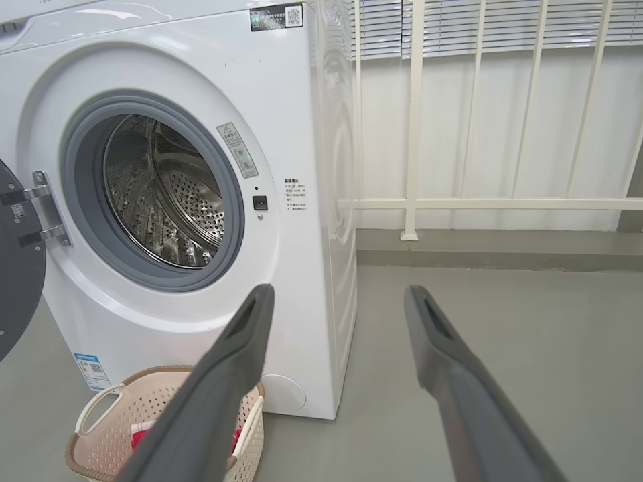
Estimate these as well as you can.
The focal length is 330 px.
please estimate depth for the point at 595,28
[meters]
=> 0.953 meters
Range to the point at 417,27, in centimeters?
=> 98.6 centimeters
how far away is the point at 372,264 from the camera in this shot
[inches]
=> 48.1 inches
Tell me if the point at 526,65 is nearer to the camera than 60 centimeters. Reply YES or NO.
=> NO
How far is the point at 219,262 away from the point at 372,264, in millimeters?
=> 777 millimeters
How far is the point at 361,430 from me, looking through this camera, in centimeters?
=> 59.6 centimeters
